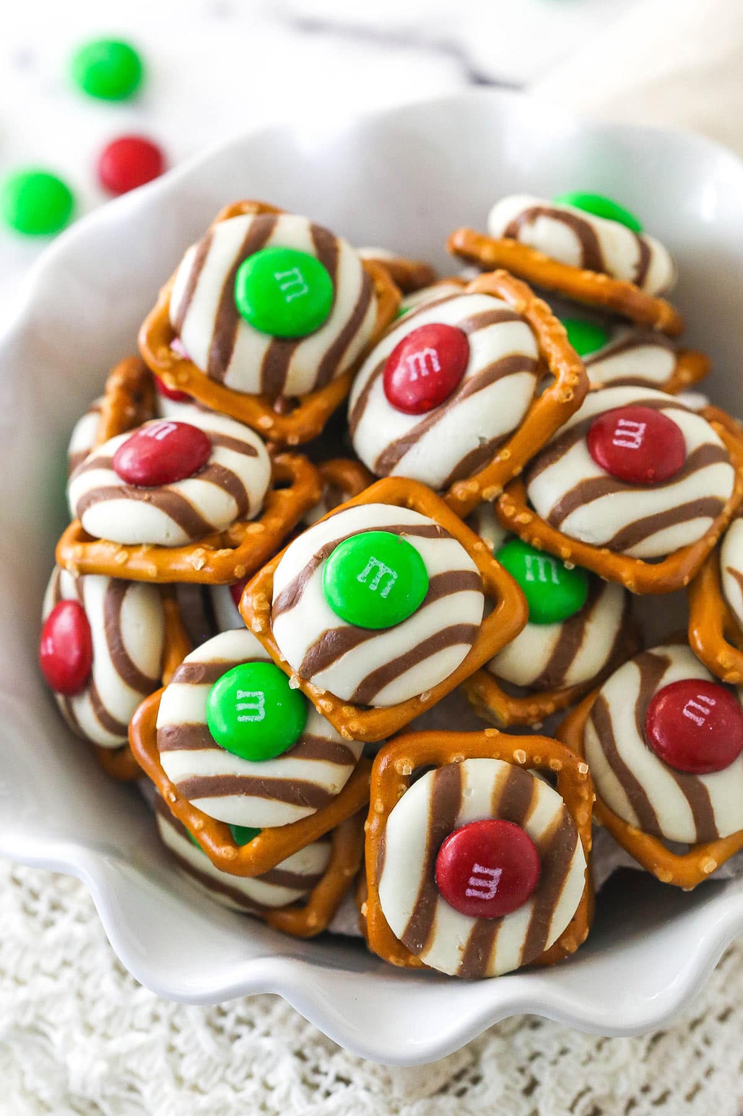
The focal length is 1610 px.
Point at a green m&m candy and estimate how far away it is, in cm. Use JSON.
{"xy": [375, 579], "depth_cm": 20.0}
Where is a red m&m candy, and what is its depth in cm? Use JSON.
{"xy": [488, 868], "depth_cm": 19.8}
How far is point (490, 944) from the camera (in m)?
0.201
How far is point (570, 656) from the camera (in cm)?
21.8
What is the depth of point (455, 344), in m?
0.219
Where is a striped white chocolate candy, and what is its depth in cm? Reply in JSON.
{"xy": [420, 864], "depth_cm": 20.1}
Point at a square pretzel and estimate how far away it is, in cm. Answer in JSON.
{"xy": [477, 655], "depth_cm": 20.8}
